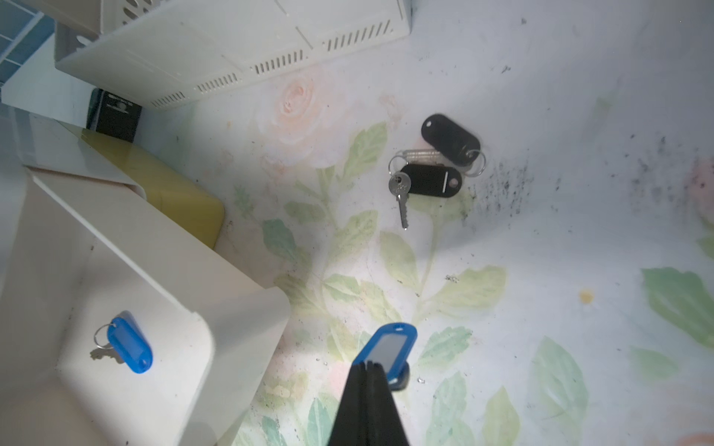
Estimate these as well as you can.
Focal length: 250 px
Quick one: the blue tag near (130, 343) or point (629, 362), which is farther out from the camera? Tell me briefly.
The more distant is the blue tag near (130, 343).
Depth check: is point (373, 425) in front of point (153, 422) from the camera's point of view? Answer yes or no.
Yes
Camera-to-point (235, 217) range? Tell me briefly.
Roughly 26.9 cm from the viewpoint.
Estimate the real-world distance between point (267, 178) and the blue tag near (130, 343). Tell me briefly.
~16.8 cm
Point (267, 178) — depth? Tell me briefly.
Its depth is about 25.6 cm.
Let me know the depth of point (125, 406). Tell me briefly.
Approximately 20.4 cm.
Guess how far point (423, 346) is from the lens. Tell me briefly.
The depth is 19.6 cm.
